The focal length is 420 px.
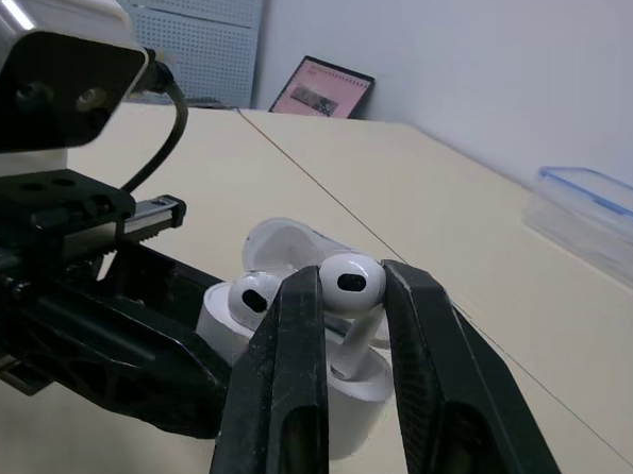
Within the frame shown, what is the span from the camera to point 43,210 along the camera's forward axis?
0.108 meters

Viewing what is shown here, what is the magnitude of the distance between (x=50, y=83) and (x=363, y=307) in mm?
93

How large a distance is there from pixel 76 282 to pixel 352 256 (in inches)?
3.32

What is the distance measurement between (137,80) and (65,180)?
0.129 feet

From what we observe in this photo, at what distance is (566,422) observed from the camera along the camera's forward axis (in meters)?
0.268

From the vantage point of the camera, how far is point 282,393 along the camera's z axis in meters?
0.060

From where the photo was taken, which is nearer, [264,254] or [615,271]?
[264,254]

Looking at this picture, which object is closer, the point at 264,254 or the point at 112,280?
the point at 264,254

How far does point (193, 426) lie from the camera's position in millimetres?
93

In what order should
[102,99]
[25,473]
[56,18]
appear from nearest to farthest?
[56,18]
[102,99]
[25,473]

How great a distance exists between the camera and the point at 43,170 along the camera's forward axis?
130mm

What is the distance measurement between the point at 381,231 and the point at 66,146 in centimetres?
35.2

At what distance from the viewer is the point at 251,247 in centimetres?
10.6

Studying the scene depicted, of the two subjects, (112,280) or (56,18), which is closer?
(56,18)

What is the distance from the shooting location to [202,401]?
0.291ft

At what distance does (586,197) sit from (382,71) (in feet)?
1.907

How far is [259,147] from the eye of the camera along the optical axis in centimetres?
57.6

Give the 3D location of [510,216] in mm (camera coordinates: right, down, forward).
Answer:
(266, -28, 563)

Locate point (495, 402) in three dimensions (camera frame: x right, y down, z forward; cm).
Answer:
(2.6, 2.4, 5.9)

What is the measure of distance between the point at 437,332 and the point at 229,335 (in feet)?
0.164

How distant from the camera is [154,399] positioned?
0.300 feet

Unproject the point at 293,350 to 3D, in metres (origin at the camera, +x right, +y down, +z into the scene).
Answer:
(-0.004, 0.018, 0.067)

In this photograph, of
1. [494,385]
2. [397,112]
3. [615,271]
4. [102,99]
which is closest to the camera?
[494,385]
